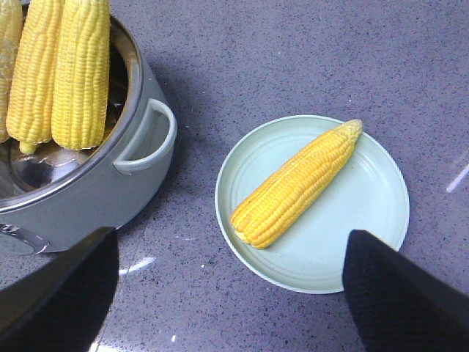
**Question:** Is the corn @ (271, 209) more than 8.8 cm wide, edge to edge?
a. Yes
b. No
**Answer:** b.

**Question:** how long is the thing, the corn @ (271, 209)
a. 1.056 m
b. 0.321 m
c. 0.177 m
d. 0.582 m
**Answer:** c.

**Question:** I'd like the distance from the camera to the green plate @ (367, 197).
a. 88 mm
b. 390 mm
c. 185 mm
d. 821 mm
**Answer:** b.

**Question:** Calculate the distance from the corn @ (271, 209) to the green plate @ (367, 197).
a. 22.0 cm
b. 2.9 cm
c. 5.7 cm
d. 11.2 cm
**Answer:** d.

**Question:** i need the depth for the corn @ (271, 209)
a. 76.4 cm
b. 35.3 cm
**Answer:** b.

